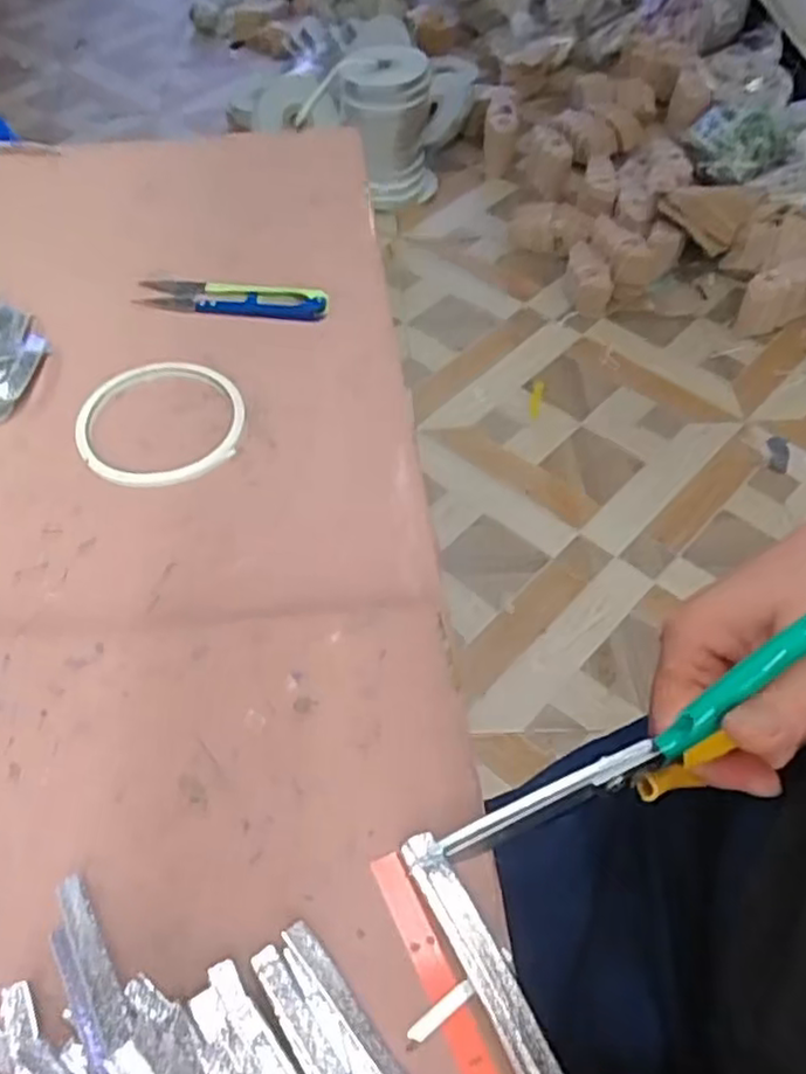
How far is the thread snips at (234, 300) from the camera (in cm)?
46.8
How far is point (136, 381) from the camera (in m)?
0.41
